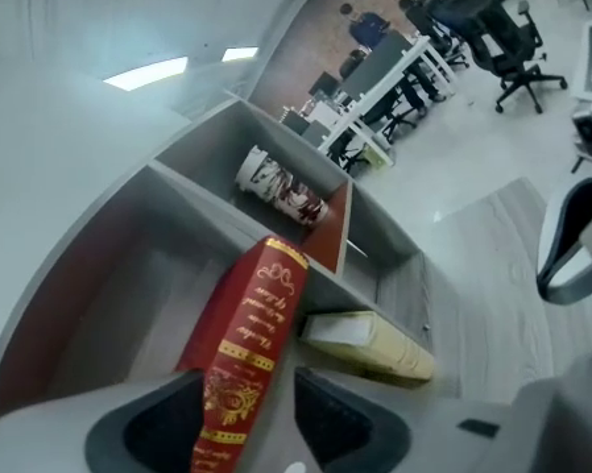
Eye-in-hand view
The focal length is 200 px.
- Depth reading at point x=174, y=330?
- Around 8.7 inches.
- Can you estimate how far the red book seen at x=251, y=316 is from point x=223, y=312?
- Around 1.5 inches.
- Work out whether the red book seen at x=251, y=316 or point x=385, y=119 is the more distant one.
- Point x=385, y=119.
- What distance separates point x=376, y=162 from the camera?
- Around 99.3 inches.
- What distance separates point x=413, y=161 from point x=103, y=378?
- Around 104.5 inches.
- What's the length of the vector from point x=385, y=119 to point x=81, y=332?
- Around 143.7 inches.
